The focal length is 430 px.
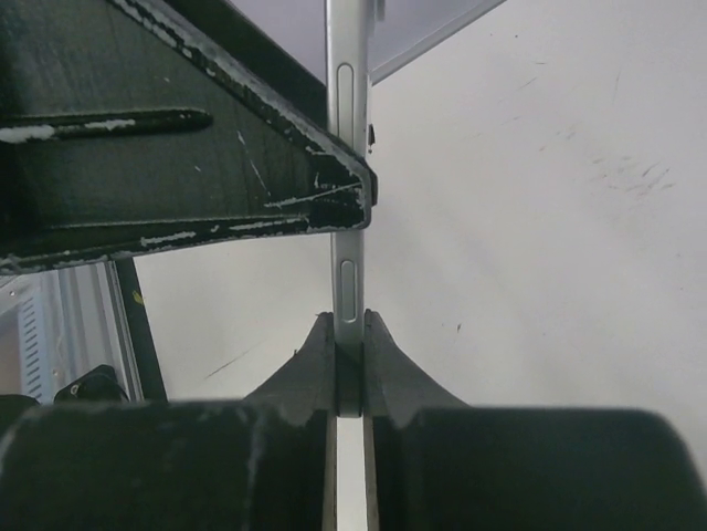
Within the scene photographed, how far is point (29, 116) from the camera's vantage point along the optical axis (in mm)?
76

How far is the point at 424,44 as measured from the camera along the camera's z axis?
50.4 centimetres

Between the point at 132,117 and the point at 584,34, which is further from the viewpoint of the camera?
the point at 584,34

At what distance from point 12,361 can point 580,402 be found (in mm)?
593

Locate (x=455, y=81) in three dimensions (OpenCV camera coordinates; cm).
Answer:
(10.8, -20.3, 45.7)

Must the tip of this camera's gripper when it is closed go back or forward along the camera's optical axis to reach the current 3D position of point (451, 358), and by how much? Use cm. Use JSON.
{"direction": "forward", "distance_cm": 19.5}

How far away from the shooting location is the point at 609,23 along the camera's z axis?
0.43 m

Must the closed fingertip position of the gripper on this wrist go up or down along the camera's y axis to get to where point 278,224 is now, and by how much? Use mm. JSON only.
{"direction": "up", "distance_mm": 27}

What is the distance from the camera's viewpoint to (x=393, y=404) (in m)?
0.07

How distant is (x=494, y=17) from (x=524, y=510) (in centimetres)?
55.9

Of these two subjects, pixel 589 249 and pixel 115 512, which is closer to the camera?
pixel 115 512

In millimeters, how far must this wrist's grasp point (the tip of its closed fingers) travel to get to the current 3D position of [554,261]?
260

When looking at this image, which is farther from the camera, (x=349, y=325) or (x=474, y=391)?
(x=474, y=391)

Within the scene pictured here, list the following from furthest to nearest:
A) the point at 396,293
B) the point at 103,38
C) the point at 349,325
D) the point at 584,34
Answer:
the point at 584,34, the point at 396,293, the point at 349,325, the point at 103,38

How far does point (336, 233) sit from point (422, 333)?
10.89 inches

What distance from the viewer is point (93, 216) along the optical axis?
8.4 centimetres

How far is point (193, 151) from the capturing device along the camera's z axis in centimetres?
8.0

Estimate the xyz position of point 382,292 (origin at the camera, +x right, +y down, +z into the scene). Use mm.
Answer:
(25, 19, 386)

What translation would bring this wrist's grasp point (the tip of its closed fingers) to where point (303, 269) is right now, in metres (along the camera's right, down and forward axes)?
(-0.049, -0.020, 0.272)

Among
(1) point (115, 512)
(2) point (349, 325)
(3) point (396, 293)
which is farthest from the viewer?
(3) point (396, 293)

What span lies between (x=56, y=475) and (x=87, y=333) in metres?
0.52

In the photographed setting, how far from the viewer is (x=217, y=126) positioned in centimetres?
7.9

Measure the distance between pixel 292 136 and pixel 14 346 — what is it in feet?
1.94

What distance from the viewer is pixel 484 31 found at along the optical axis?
0.47 metres

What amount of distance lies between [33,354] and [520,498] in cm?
60.4

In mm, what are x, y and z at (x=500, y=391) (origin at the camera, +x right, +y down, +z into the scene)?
(110, 90, 324)

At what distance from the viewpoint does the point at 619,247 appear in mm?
339
